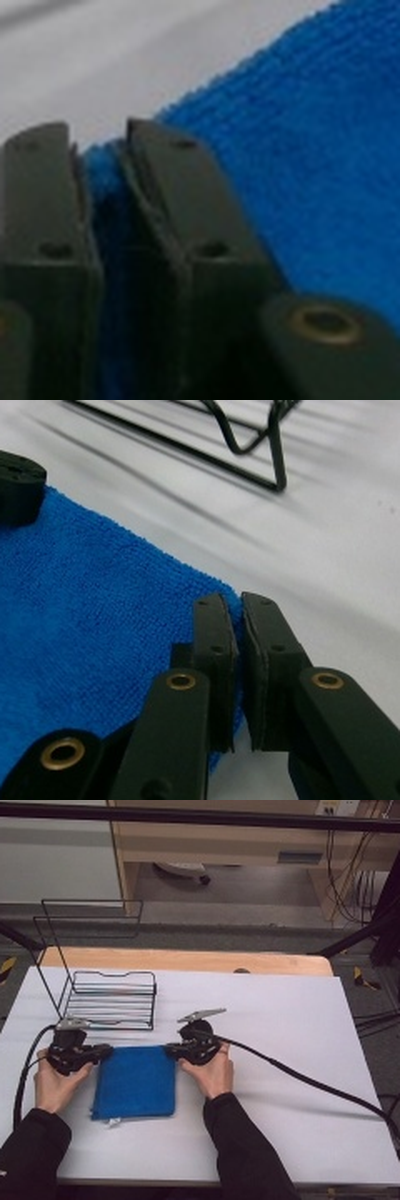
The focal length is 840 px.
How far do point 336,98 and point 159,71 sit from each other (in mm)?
35

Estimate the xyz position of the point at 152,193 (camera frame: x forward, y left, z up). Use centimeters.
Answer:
(9.1, 0.5, 0.1)

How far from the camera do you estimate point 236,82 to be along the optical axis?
0.13 m

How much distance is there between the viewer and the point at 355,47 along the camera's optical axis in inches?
5.61

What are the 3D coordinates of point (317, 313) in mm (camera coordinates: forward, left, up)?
(76, -9, -10)

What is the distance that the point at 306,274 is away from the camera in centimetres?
13.0

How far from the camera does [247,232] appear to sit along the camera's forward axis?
0.08 metres

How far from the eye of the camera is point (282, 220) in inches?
5.09

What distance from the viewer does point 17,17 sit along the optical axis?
151 millimetres

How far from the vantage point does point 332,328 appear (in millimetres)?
76

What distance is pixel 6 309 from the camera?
72 millimetres

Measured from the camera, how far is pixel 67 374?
0.262 feet

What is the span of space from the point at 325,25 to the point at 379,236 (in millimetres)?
35

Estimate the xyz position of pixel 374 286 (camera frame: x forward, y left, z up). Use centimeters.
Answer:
(13.7, -2.5, -1.3)
